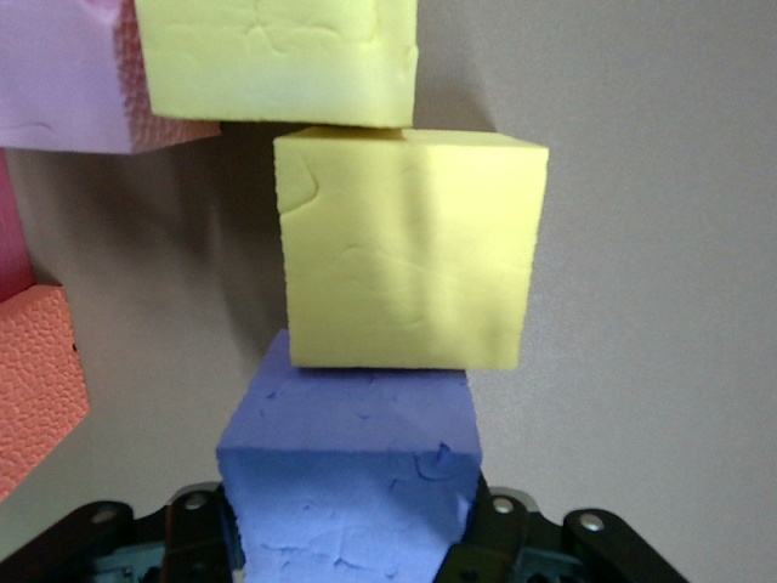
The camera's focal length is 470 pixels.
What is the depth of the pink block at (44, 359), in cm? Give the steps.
Real span: about 6.4 cm
Edges: (44, 287), (44, 457)
Span in the image = 457 - 287 = 170 px
Distance from the camera = focal length * real span / span in the image = 470 * 6.4 / 170 = 17.7 cm
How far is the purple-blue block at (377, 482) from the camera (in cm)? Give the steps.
Real span: about 6.0 cm
Edges: (218, 445), (470, 504)
Span in the image = sqrt((470 - 218)^2 + (504 - 445)^2) = 259 px
Distance from the camera = focal length * real span / span in the image = 470 * 6.0 / 259 = 10.9 cm
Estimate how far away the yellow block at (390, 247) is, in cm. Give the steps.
Real span: about 6.1 cm
Edges: (283, 246), (533, 250)
Span in the image = sqrt((533 - 283)^2 + (250 - 246)^2) = 250 px
Distance from the camera = focal length * real span / span in the image = 470 * 6.1 / 250 = 11.5 cm
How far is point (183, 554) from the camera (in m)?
0.088
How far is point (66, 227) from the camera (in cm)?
17.1
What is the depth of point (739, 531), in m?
0.234
